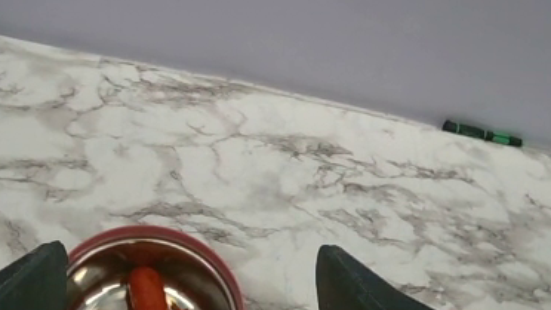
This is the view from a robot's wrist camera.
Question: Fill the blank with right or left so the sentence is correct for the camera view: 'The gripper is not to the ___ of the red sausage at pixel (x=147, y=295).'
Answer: Left.

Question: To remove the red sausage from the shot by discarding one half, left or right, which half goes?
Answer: Left.

